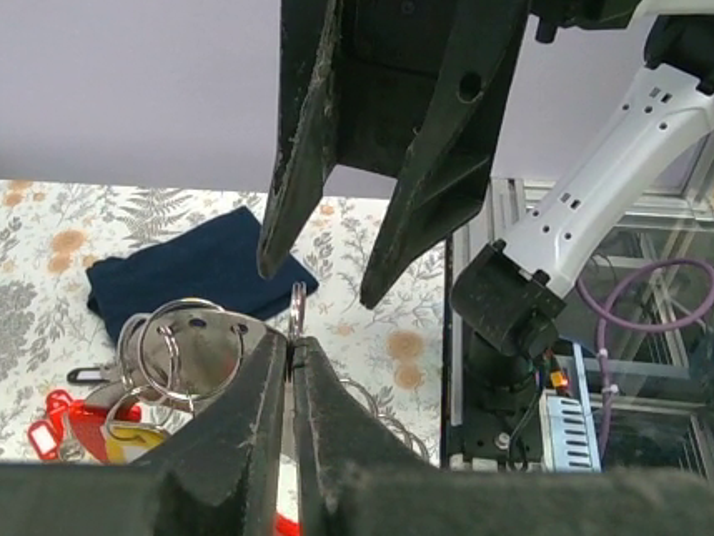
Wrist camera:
At what distance from the camera does the surface at (323, 57) appear, in metres? Answer: 0.227 metres.
At what distance from the camera does the surface at (213, 34) appear, in metres? Answer: 0.770 metres.
At what distance from the camera does the surface at (603, 327) appear, in metres? Answer: 0.692 metres.
At what distance from the camera does the surface at (611, 172) appear, in metres? Answer: 0.525 metres.
